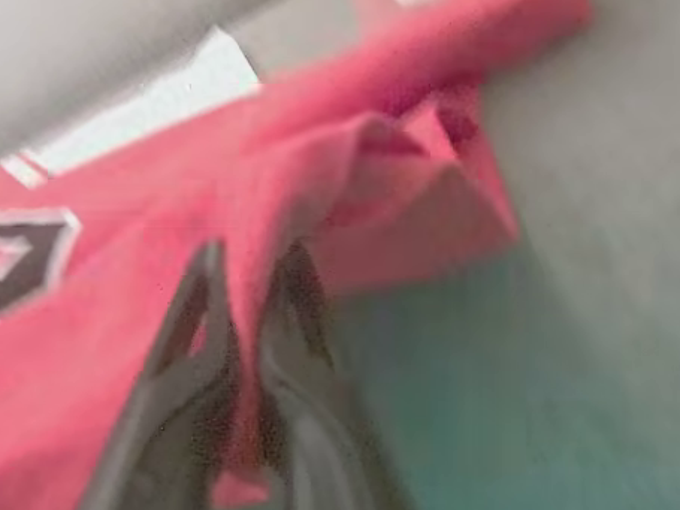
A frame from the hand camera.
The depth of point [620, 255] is 18.5 centimetres.
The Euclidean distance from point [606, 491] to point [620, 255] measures 5.8 centimetres.
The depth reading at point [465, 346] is 18.3 centimetres.
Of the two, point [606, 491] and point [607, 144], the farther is point [607, 144].
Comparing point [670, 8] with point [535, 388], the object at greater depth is point [670, 8].
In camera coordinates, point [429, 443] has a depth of 17.0 centimetres.
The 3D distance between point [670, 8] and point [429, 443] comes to 16.6 centimetres.
